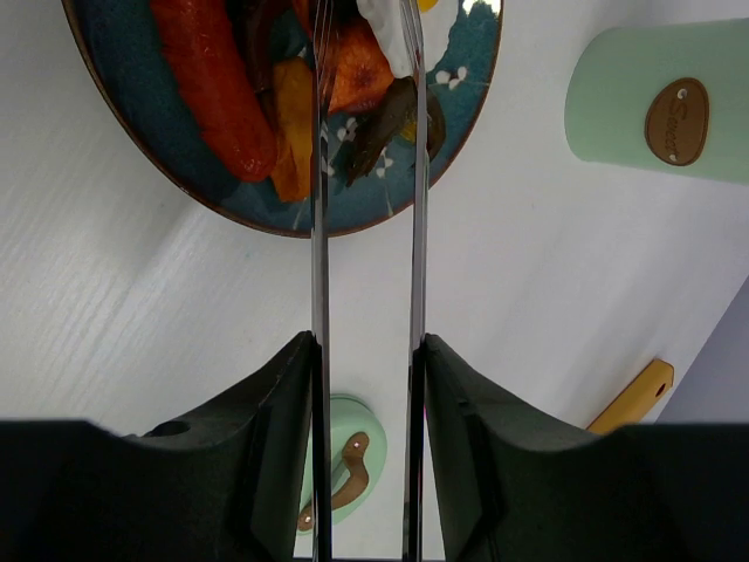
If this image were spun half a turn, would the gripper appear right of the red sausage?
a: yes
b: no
b
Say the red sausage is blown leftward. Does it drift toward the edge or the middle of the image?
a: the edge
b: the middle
a
